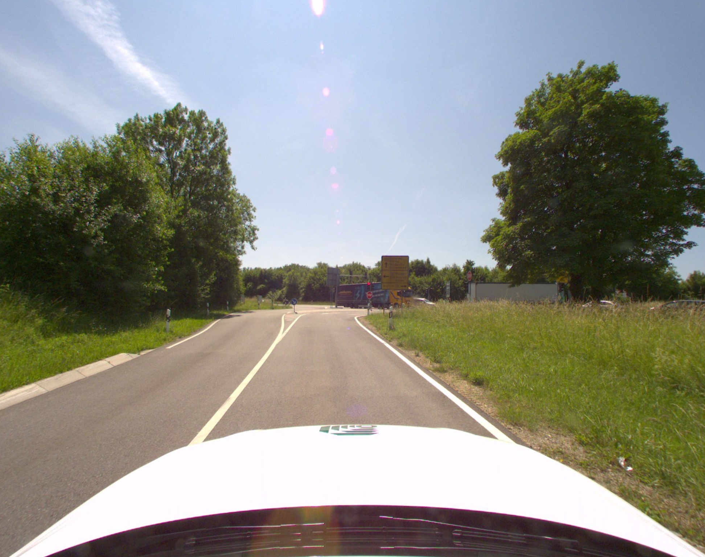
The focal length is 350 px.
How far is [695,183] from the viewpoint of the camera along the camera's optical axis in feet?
66.8

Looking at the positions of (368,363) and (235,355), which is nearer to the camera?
(368,363)

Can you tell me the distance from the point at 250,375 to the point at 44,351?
22.3 feet

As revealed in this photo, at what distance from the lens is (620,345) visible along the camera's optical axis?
6878 millimetres

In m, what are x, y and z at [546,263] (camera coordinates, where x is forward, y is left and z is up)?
(18.03, -9.71, 0.72)

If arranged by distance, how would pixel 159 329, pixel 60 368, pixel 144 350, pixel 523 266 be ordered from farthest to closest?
pixel 523 266 > pixel 159 329 > pixel 144 350 > pixel 60 368

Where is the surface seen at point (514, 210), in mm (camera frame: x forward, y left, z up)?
(20530, -9177, 3788)

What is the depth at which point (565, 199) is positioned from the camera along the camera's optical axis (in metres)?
19.0

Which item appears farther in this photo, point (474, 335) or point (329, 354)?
point (474, 335)

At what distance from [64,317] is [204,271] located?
22.1m

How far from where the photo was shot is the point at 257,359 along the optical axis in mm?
8027

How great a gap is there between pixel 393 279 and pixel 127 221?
1701cm

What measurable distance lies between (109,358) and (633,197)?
21.9m

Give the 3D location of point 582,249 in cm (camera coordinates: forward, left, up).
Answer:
(1862, -1183, 144)

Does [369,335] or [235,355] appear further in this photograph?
[369,335]

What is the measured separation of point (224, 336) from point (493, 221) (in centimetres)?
1922

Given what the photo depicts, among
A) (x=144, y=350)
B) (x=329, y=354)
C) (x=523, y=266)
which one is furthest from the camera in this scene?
(x=523, y=266)

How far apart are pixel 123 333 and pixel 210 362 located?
6.17 meters

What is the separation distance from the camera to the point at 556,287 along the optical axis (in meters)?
53.9

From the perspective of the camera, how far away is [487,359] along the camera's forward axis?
845 centimetres

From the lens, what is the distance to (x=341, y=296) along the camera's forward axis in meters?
62.0

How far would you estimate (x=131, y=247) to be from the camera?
56.1ft

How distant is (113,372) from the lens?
6.92m
